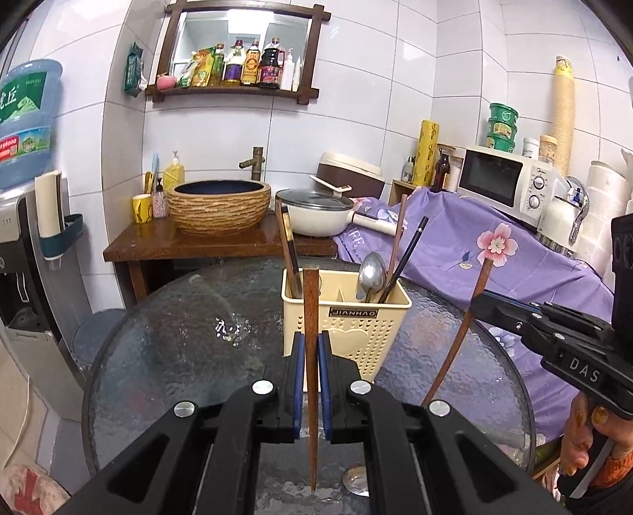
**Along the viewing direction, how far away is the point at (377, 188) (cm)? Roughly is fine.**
108

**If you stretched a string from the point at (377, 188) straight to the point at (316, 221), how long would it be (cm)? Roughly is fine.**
42

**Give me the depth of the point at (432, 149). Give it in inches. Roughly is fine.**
44

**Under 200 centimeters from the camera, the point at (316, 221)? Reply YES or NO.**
YES

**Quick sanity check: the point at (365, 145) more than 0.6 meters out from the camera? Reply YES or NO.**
YES

